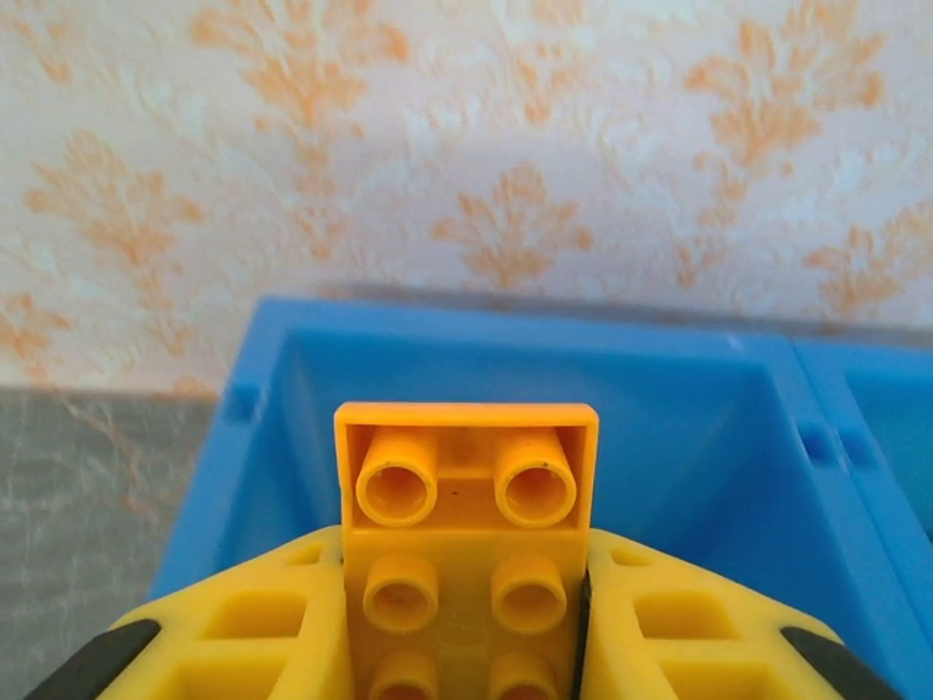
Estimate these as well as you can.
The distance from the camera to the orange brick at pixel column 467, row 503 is 71 millimetres.
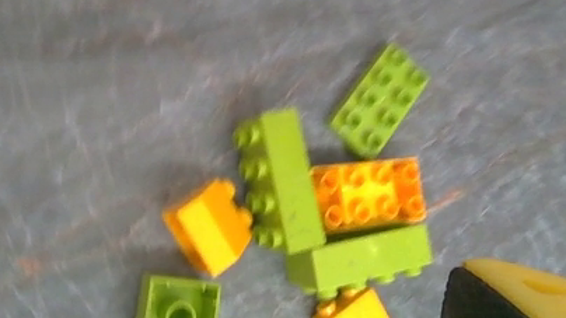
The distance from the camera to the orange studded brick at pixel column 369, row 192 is 276 millimetres.
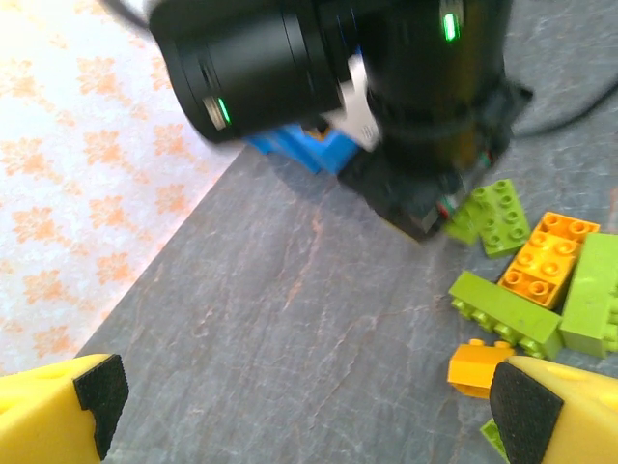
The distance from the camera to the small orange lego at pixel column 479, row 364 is 220 millimetres.
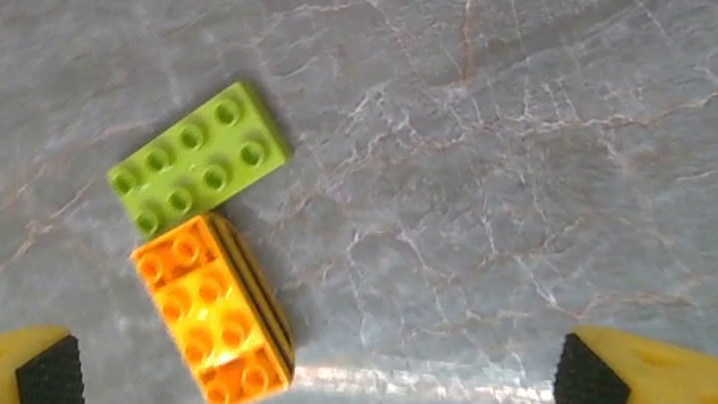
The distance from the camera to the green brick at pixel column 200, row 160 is 214 millimetres.
